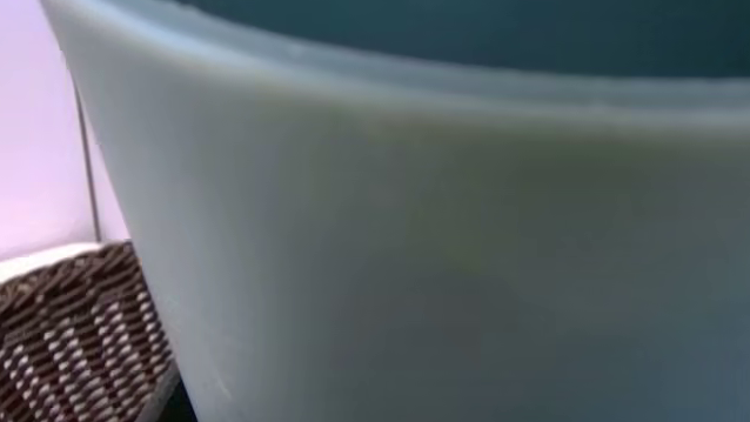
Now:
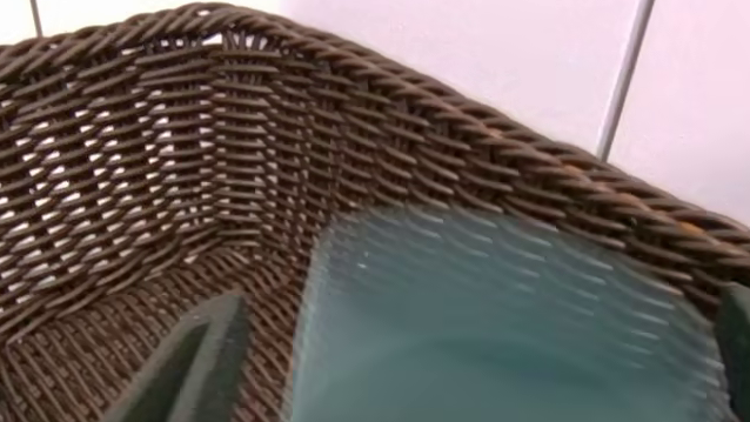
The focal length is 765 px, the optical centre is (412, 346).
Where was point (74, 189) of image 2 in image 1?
[134, 351]
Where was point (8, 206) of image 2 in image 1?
[87, 366]
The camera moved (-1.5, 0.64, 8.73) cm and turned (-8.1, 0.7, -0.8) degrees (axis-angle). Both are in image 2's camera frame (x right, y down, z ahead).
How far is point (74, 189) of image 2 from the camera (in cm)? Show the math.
In image 1: (134, 351)
Lens distortion: small
With the camera's turn undone = (134, 351) rotated by (8.1, -0.7, 0.8) degrees = (121, 238)
Disparity in y = 238 - 189 = 49 px
Pixels from centre = 238 - 346 = -108 px
Depth = (focal length × move down - pixels from centre × move ahead) / disparity = (765 × 0.64 - (-108) × 8.73) / 49 = (489.6 - (-942.84)) / 49 = 1432.44 / 49 = 29.2 cm
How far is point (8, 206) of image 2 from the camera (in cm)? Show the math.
In image 1: (87, 366)
Lens distortion: small
With the camera's turn undone = (87, 366) rotated by (8.1, -0.7, 0.8) degrees = (74, 253)
Disparity in x = 74 - 8 = 66 px
Pixels from centre = 74 - 412 = -338 px
Depth = (focal length × move right - pixels from centre × move ahead) / disparity = (765 × (-1.5) - (-338) × 8.73) / 66 = (-1147.5 - (-2950.74)) / 66 = 1803.24 / 66 = 27.3 cm
